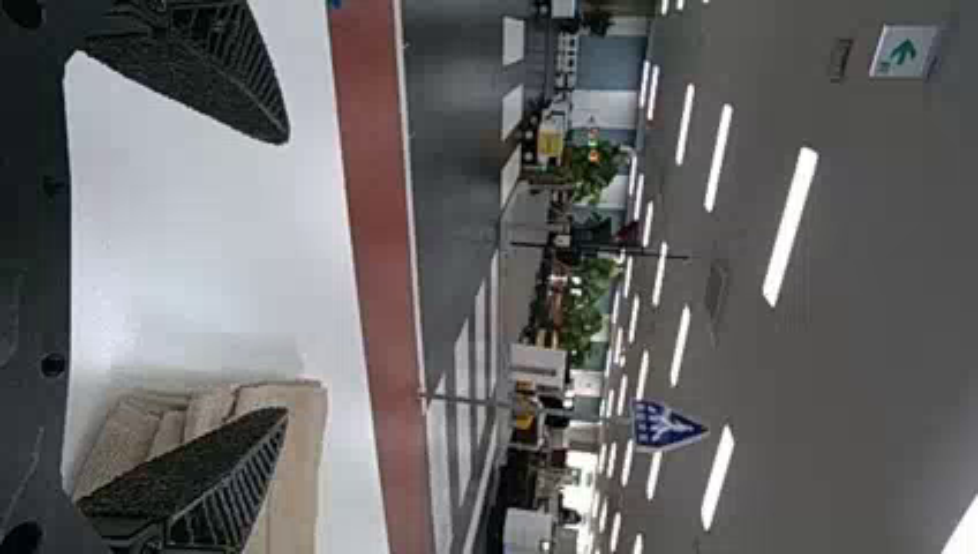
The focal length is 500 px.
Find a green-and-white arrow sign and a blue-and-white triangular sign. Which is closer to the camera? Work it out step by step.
Green-and-white arrow sign: at (903, 51), depth ≈ 237.3 cm
Blue-and-white triangular sign: at (665, 425), depth ≈ 326.7 cm
Comparison: 237.3 < 326.7
Closer: green-and-white arrow sign
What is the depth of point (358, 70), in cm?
240.7
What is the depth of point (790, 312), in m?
3.748
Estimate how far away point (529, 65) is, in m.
8.412
